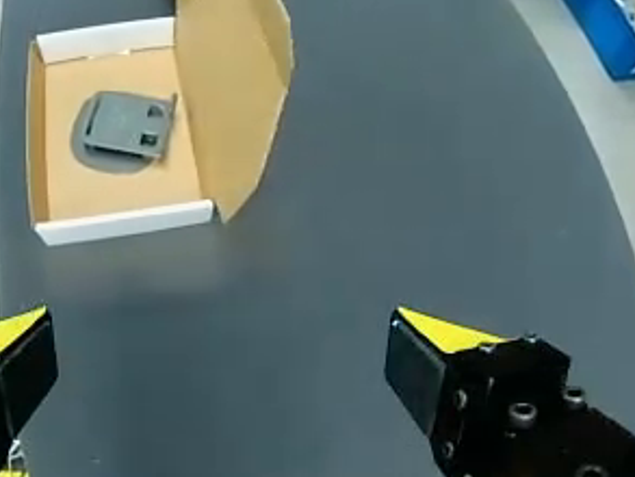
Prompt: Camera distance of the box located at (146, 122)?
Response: Around 14.4 inches.

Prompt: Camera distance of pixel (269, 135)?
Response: Around 9.8 inches.

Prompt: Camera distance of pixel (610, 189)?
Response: Around 20.8 inches.

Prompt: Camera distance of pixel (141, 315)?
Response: Around 13.3 inches.

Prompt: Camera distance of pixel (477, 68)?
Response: Around 20.4 inches.

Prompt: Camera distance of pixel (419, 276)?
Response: Around 16.3 inches.

